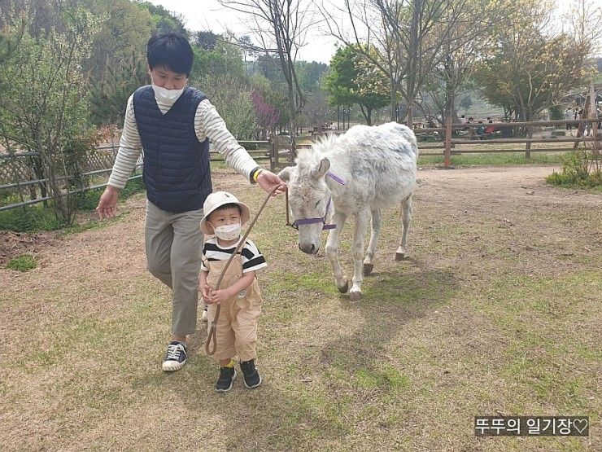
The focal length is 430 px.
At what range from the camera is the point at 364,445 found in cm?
215

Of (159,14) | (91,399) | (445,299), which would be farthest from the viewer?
(159,14)

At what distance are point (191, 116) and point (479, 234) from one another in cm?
452

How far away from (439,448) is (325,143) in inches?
106

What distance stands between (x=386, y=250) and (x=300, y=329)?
7.88 feet

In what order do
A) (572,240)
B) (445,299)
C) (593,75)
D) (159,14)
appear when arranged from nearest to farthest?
1. (445,299)
2. (572,240)
3. (593,75)
4. (159,14)

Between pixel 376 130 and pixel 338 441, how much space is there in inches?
132

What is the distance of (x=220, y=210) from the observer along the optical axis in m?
2.44

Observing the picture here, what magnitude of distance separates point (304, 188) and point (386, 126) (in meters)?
2.43

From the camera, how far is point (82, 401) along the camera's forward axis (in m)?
2.60

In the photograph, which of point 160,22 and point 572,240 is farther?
point 160,22

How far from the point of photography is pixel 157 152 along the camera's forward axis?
2.77m

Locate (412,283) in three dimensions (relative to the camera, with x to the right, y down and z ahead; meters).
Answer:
(1.15, 0.59, 4.41)

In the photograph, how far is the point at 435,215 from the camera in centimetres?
716

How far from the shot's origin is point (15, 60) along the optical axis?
6.76m

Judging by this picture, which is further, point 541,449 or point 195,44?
point 195,44

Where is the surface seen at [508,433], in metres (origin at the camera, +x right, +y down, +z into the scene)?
(1.07, 1.07, 2.19)

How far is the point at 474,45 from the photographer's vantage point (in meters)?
20.0

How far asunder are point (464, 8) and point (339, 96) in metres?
23.8

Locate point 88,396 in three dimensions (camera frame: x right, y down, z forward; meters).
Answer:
(-1.32, 1.06, 2.65)

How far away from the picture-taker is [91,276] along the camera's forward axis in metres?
4.96

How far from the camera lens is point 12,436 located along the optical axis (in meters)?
2.31
